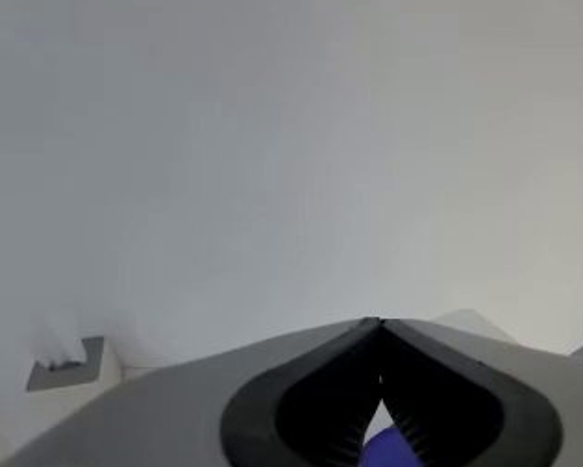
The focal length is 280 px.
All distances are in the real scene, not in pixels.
What's the distance between point 156,13 and point 456,63? Around 461 mm.
What's the distance between point 482,230 and point 267,315? Around 410 mm.
What's the distance between point 337,139 and point 234,321? Around 317 mm.
How far is point 145,100 from where the picture was taken? Around 342 mm.
Depth comparison between point 234,321 and point 156,13: which is farther? Point 234,321.
Which has the larger depth value, point 482,230 or point 337,139? Point 482,230.
